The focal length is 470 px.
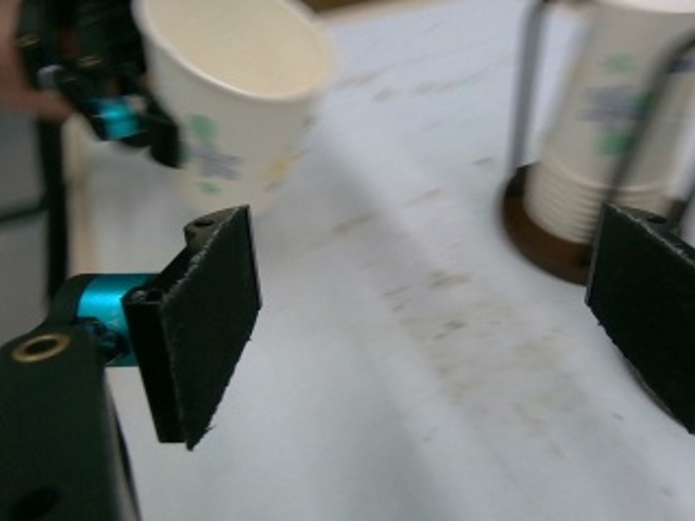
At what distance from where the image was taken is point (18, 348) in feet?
0.230

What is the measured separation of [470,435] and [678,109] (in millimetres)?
168

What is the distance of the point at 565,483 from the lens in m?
0.177

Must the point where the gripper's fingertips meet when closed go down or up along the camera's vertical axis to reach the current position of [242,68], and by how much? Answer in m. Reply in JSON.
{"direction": "up", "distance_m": 0.088}

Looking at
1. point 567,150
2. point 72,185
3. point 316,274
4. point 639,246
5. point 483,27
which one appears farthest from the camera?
point 483,27

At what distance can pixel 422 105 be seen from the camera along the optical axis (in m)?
0.391

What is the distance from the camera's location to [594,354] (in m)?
0.214

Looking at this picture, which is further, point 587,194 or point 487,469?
point 587,194

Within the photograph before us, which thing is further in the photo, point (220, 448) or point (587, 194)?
point (587, 194)

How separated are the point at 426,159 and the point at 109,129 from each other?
21.0 cm

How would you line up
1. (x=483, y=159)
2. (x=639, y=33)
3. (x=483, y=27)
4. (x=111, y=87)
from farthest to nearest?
(x=483, y=27) > (x=483, y=159) > (x=111, y=87) > (x=639, y=33)

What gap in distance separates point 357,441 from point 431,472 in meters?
0.033

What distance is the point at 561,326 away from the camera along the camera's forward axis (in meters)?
0.226

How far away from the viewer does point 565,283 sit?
24.4 cm

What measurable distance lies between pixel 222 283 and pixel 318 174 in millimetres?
250

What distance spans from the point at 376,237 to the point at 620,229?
0.192m

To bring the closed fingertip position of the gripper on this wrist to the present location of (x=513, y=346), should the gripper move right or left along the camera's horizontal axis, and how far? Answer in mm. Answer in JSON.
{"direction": "right", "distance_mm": 62}

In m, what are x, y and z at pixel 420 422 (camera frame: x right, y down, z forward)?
(0.032, 0.070, 0.202)

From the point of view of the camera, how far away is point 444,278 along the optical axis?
10.10 inches

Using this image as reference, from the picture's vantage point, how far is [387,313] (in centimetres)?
24.4

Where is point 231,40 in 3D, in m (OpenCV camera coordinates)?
(-0.047, -0.090, 0.196)

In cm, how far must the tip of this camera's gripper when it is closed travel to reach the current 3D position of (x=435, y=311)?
13.5

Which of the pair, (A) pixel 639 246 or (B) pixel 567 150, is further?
(B) pixel 567 150

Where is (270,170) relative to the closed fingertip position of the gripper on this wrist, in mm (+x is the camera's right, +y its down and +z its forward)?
(-50, -47, 92)

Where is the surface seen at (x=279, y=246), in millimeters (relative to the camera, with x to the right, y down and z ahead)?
(-41, -9, 289)

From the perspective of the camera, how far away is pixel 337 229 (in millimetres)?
294

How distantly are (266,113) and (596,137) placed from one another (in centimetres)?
14.8
